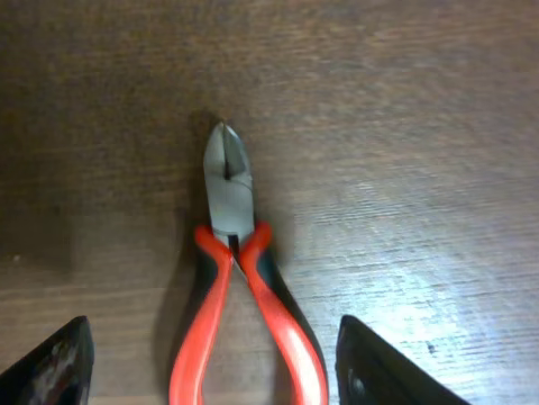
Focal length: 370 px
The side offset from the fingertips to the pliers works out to 5 mm to the right.
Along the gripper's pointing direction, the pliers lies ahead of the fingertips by 23 mm.
